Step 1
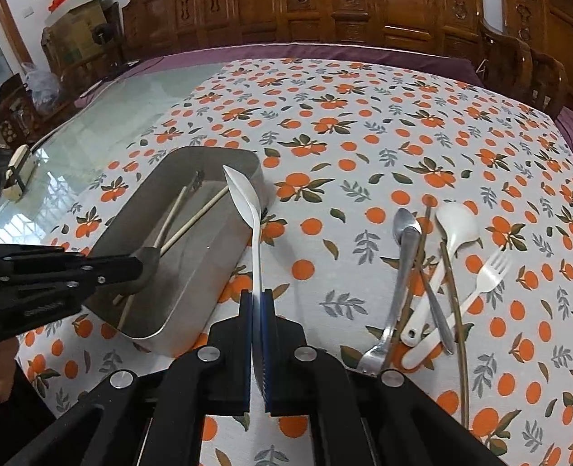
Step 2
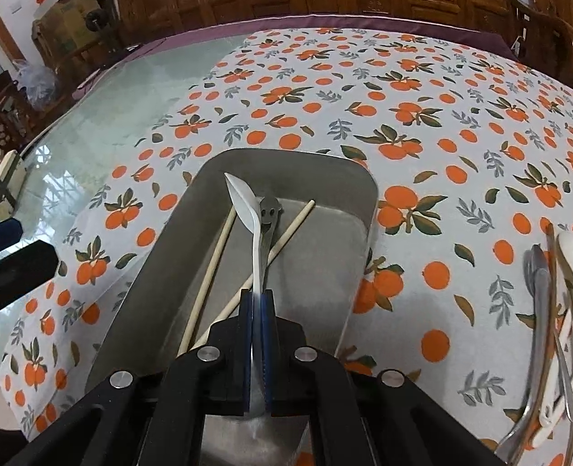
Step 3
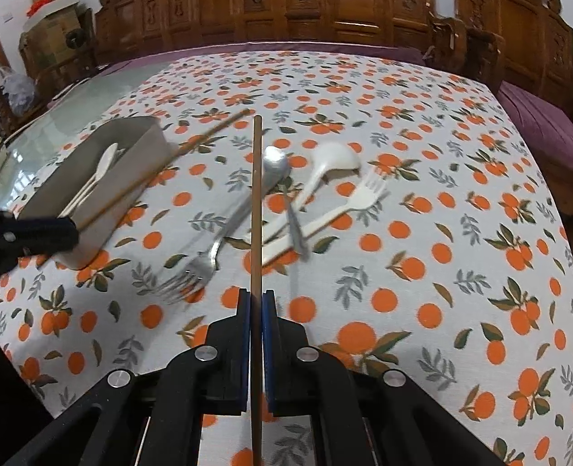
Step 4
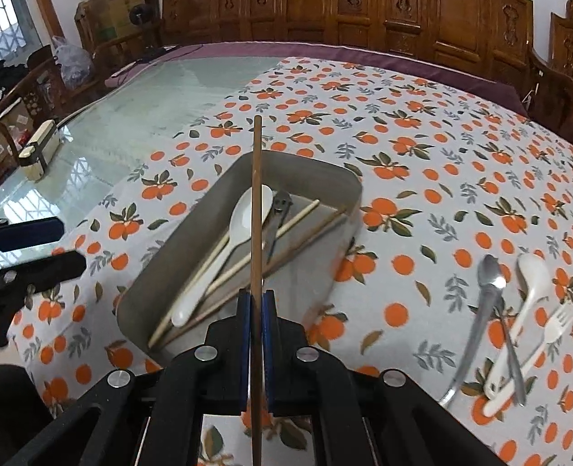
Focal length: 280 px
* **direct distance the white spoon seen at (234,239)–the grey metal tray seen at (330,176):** 106 mm
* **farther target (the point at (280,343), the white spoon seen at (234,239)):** the white spoon seen at (234,239)
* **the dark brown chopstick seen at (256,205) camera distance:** 147 mm
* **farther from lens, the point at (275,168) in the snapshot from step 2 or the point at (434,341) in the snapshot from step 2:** the point at (275,168) in the snapshot from step 2
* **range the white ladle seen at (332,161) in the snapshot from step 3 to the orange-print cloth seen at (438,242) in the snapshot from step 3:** 131 mm
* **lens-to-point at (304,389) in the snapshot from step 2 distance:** 71 mm
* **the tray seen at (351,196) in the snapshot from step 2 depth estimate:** 189 mm
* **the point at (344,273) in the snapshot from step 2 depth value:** 184 mm
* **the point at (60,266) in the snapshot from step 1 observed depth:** 157 mm
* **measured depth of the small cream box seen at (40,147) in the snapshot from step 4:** 407 mm
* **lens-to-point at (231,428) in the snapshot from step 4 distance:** 161 mm
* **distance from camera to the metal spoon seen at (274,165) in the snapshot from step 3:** 295 mm
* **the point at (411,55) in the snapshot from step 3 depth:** 870 mm
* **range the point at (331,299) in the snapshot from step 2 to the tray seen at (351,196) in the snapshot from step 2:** 71 mm
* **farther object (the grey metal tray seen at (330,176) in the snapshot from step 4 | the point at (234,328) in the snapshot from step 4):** the grey metal tray seen at (330,176) in the snapshot from step 4
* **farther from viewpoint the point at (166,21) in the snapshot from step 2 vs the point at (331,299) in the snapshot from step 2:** the point at (166,21) in the snapshot from step 2
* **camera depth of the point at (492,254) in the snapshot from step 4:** 230 mm
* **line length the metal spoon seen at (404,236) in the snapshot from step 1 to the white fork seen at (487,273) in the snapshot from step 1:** 94 mm
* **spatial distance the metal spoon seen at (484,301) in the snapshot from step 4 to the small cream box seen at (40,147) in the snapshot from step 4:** 778 mm
